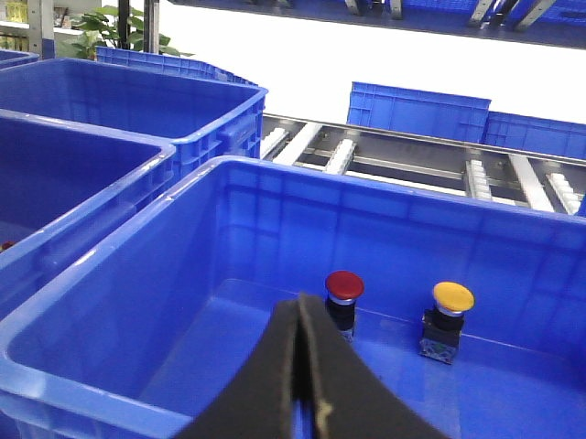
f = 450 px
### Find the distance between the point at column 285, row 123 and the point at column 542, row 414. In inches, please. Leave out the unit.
31.6

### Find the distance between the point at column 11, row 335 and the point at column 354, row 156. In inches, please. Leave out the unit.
34.7

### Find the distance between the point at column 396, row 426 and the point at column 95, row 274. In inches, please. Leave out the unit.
11.0

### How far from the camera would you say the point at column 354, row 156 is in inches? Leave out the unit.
41.4

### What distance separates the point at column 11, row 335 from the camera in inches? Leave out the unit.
9.4

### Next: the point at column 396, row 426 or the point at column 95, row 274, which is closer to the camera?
point at column 396, row 426

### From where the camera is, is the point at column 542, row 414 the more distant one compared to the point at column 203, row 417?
yes

